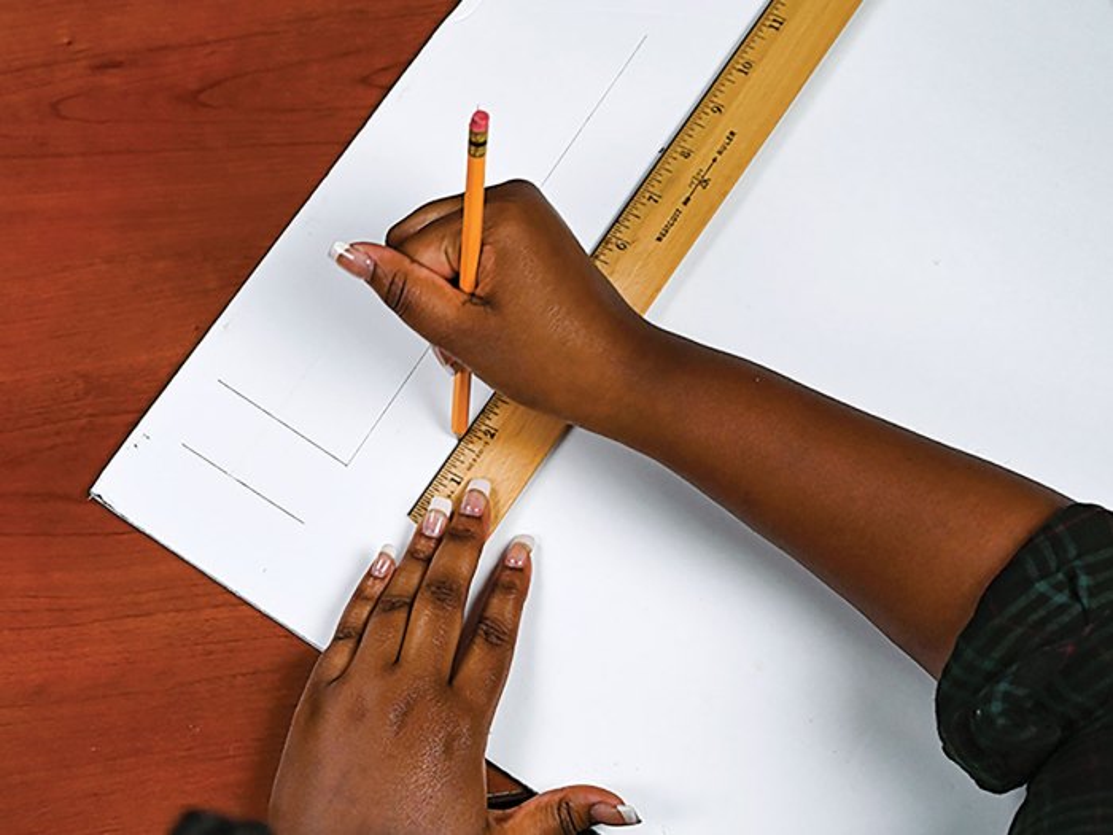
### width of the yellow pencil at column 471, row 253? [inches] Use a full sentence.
The width of the yellow pencil at column 471, row 253 is 0.3 inches.

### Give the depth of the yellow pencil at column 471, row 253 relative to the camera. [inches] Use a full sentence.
The yellow pencil at column 471, row 253 appears at a camera distance of 38.7 inches.

